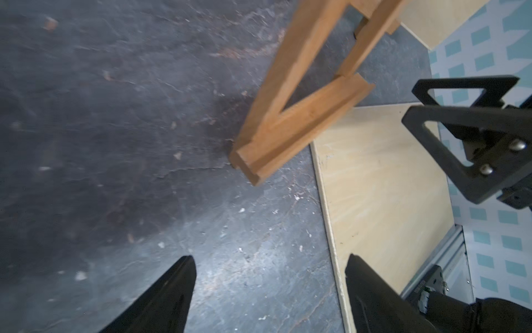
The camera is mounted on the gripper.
(1) How big is the gap between the gripper tips and the wooden easel at [278, 132]? Answer in a sentence.
Solution: It's 0.093 m.
(2) does the board at [385, 199] fall within 0.68 m of gripper tips
True or false?
Solution: True.
